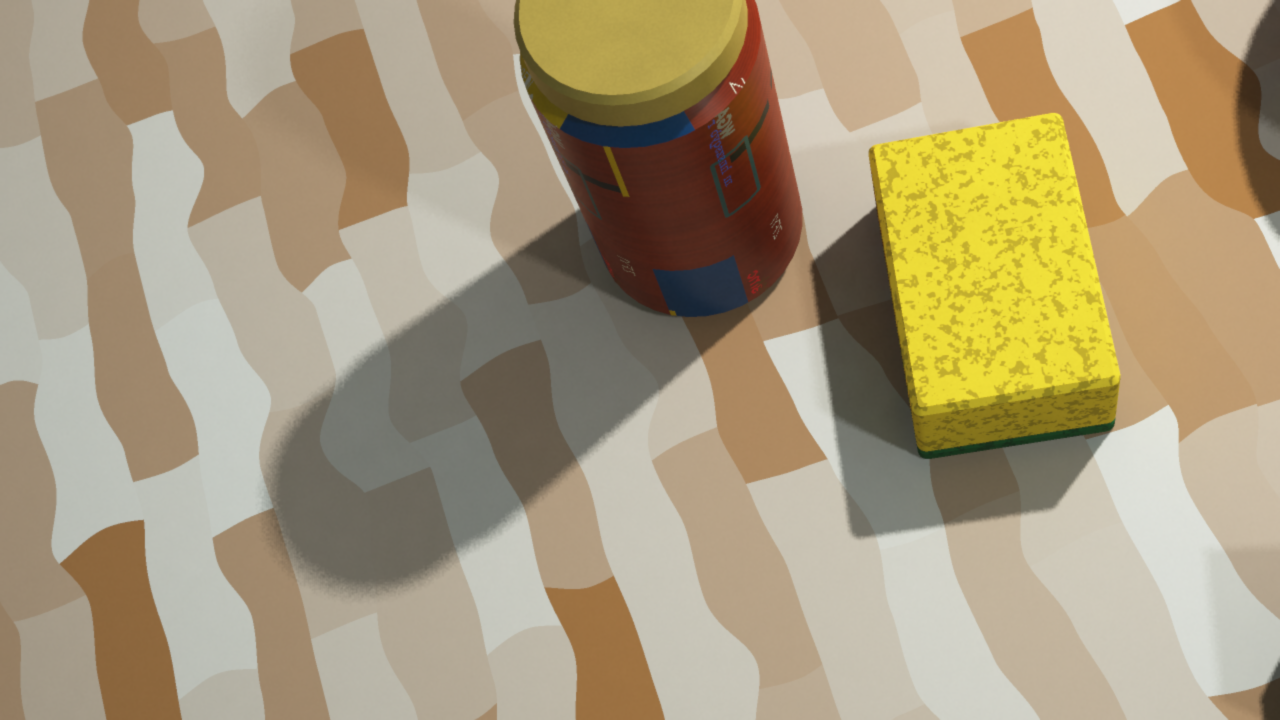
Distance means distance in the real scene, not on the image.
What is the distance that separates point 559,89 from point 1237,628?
0.831 feet

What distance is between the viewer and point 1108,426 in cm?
57.1

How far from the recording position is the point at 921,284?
56.4cm

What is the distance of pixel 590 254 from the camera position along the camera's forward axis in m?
0.635

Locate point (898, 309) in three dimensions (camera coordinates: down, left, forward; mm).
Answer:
(-15, -79, 563)

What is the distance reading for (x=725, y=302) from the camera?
60.4cm

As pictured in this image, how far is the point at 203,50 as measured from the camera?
2.305 feet

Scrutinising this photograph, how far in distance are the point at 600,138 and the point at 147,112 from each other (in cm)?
25.4

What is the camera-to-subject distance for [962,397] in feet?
1.795

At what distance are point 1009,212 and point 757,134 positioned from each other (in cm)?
8.7

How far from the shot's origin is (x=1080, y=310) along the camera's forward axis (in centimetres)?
55.1

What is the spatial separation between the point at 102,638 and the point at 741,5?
299mm

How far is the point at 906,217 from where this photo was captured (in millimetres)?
574

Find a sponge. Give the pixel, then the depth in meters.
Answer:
[994,287], 0.559 meters

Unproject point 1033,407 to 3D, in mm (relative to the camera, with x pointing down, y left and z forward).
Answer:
(14, -117, 551)

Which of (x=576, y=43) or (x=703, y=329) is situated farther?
(x=703, y=329)

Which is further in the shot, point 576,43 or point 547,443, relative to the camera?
point 547,443

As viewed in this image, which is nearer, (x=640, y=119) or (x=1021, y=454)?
(x=640, y=119)
